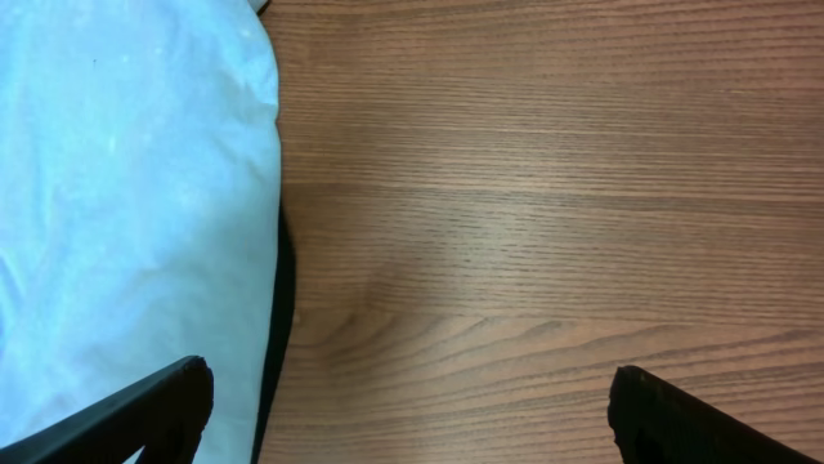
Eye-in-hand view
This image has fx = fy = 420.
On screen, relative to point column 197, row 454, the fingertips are higher.
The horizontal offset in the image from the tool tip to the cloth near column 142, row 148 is 17.1cm left.
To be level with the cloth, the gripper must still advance 18.8cm.
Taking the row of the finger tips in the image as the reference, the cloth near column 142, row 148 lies above it.
